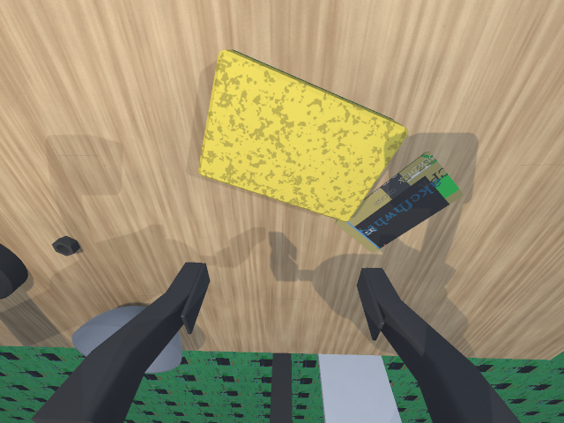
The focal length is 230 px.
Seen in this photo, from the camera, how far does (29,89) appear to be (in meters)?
0.144

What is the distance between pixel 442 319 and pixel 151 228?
34.1 centimetres

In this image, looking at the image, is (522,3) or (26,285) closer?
(522,3)

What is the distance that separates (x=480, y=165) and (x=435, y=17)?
10.4 centimetres

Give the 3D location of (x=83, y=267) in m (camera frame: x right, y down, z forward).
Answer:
(-0.205, 0.058, 0.238)

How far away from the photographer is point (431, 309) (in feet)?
0.885

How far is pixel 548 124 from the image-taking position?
0.150 metres

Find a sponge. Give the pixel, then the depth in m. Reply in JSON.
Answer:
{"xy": [293, 138], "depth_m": 0.134}

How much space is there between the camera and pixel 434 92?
14.1 centimetres

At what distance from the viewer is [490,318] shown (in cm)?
27.8

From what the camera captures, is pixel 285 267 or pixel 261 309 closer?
pixel 285 267

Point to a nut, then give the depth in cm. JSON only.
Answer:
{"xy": [69, 243], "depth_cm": 21.0}

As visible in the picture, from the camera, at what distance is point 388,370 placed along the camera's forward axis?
2134 mm

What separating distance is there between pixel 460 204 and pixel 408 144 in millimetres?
74

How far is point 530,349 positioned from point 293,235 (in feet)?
1.272

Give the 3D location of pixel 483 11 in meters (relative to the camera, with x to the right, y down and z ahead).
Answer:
(0.104, -0.103, 0.119)

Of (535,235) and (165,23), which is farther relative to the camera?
(535,235)

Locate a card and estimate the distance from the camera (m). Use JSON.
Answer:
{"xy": [402, 203], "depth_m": 0.186}

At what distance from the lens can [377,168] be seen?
0.470 feet

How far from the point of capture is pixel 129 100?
14.6 centimetres
